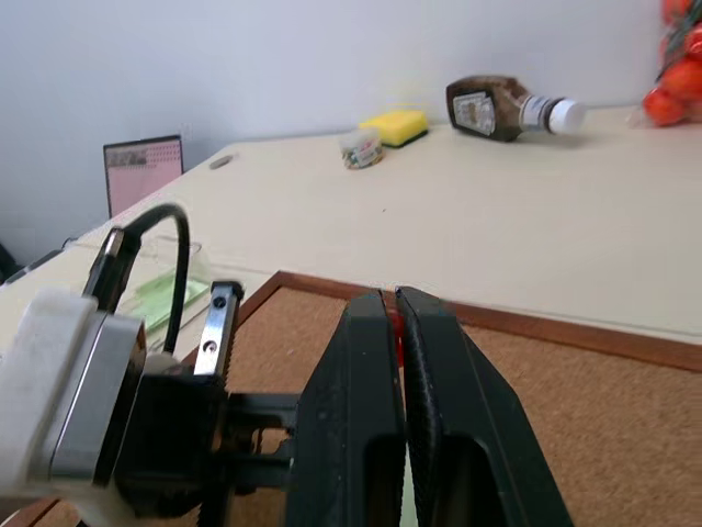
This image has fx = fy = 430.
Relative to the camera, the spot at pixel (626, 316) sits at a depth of 268 millimetres.
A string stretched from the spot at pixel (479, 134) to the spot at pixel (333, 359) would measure 563 millimetres.
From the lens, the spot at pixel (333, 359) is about 71 millimetres away.
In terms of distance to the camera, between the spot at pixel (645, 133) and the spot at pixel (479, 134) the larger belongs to the spot at pixel (479, 134).
